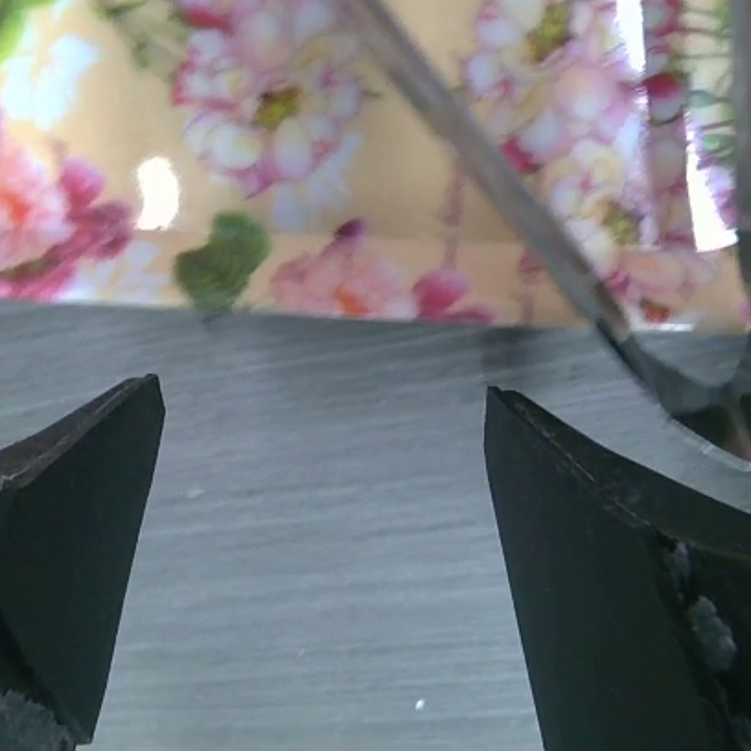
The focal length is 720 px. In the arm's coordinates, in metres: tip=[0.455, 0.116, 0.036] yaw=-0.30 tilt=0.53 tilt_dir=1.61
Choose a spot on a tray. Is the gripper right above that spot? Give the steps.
Tray: at (48, 89)
Where the gripper would land: (332, 374)
Offset right in the picture ≈ -0.056 m
Offset up in the picture ≈ 0.061 m
Picture right, in the arm's axes = (cos(yaw), sin(yaw)) = (cos(-0.30), sin(-0.30)) = (0.955, -0.296)
Picture up, in the arm's axes = (-sin(yaw), cos(yaw)) = (0.296, 0.955)
Move = offset right × picture right + offset up × picture up = -0.056 × (0.955, -0.296) + 0.061 × (0.296, 0.955) = (-0.035, 0.075) m
Goal = tip + move = (0.455, 0.116) + (-0.035, 0.075) = (0.420, 0.191) m
Length of the move = √((-0.035)² + 0.075²) = 0.083 m
Lined up (within 0.02 m)? 0.083 ≥ 0.02, so no
